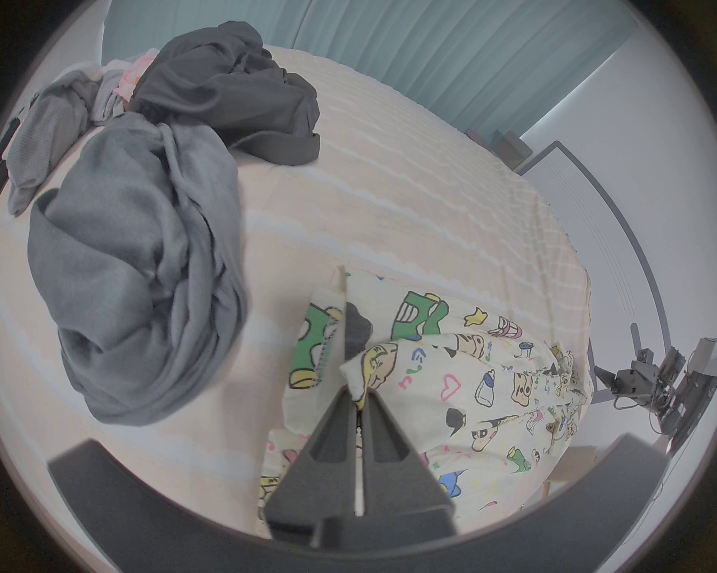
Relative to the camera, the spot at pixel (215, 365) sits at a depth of 8 centimeters.
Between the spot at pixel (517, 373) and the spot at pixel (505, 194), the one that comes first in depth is the spot at pixel (517, 373).
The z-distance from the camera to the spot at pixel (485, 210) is 35 centimeters.
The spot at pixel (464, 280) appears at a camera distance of 21 centimeters.
